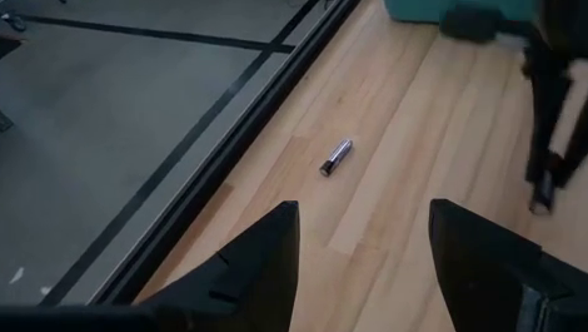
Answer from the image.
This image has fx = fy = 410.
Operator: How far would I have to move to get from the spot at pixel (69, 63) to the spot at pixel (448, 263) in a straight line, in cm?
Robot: Estimated: 295.1 centimetres.
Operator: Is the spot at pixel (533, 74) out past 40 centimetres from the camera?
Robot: no
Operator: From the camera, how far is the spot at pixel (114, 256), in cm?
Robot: I'd estimate 147.6 centimetres.
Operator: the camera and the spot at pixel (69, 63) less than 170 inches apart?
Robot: yes
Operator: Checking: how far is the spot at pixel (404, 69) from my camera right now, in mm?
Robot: Depth: 446 millimetres.
